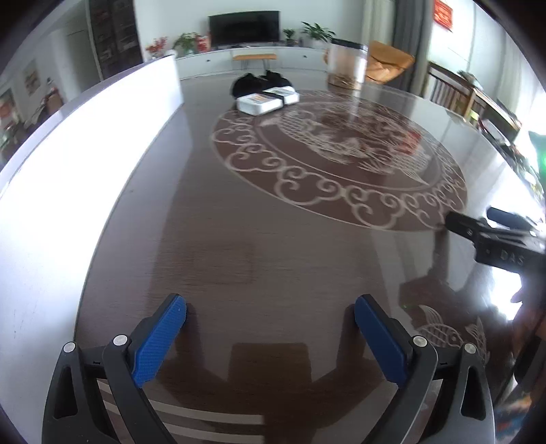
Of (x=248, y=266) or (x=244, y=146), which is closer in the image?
(x=248, y=266)

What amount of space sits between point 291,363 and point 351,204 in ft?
0.404

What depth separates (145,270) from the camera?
5.11 inches

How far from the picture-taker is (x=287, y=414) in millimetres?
81

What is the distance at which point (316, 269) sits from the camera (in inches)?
5.05

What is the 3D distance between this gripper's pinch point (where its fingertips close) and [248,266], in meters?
0.020

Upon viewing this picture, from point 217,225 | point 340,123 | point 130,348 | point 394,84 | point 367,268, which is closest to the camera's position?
point 130,348

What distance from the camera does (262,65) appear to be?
6.391 ft

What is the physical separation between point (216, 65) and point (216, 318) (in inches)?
114.94

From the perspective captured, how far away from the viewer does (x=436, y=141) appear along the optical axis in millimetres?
239

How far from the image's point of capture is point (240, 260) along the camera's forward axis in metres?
0.133

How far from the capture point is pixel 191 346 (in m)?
0.103

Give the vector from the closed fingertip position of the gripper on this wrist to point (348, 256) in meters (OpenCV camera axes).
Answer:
(0.054, -0.022, 0.002)

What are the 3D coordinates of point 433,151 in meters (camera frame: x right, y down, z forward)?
(0.243, -0.125, 0.217)

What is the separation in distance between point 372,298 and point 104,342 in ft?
0.573

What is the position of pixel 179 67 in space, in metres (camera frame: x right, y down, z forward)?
(-1.152, -2.217, 1.886)

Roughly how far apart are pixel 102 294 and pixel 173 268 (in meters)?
0.066

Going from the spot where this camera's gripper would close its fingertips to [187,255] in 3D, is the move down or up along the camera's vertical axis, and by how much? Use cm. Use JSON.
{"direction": "up", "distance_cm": 2.2}

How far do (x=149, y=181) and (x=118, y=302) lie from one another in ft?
0.405

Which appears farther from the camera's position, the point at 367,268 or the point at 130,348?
the point at 367,268

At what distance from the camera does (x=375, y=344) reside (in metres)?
0.081

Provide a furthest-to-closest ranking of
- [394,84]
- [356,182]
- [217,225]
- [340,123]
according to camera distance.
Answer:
1. [394,84]
2. [340,123]
3. [356,182]
4. [217,225]

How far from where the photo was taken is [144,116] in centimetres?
18.6

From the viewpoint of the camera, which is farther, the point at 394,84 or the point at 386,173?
the point at 394,84

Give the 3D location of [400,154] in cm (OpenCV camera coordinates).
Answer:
(15.9, -9.8, 20.1)

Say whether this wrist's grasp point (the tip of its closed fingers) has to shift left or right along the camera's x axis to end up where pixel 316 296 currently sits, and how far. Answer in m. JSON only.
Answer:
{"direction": "right", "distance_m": 0.029}

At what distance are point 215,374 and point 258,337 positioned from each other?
0.033m
